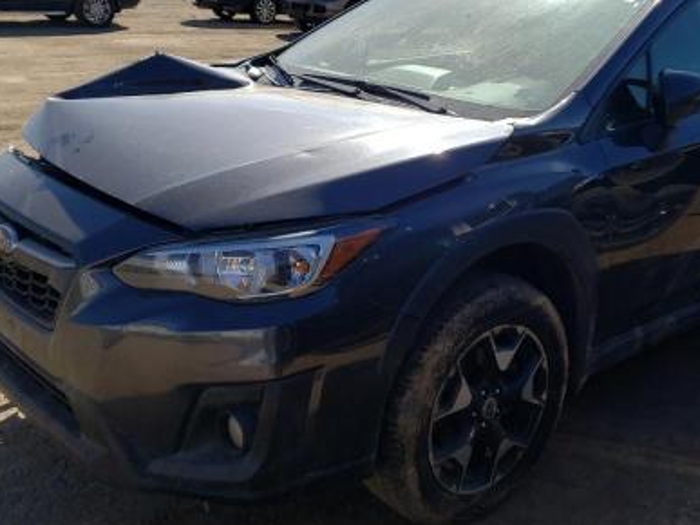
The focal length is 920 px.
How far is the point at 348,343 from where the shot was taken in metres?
2.35

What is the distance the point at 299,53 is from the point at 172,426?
208 centimetres

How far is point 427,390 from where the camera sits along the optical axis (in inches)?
100

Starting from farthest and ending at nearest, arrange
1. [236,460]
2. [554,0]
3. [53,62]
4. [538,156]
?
[53,62] > [554,0] > [538,156] > [236,460]

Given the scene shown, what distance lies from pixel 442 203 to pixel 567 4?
4.43 ft

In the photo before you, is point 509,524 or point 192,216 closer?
point 192,216

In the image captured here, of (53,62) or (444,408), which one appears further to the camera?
(53,62)

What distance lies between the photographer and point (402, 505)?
2694 mm

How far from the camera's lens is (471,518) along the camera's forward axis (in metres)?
2.87

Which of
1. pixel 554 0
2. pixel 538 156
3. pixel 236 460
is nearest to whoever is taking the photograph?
pixel 236 460

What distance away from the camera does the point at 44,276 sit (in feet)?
8.39

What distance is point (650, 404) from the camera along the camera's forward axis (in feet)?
12.2

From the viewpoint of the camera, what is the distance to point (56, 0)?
17149mm

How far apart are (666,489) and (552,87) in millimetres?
1425

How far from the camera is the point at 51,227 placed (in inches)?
101

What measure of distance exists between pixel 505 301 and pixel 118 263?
109 centimetres

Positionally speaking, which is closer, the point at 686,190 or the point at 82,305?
the point at 82,305

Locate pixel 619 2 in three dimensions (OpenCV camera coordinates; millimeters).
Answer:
(1009, -972, 3319)

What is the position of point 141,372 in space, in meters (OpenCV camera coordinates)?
(-0.51, 0.27, 2.34)

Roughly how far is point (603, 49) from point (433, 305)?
124cm

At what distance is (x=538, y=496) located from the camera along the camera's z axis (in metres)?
3.07

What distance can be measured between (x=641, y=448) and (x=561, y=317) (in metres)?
0.73

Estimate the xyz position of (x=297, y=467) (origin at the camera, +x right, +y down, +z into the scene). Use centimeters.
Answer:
(-13, 52, 238)
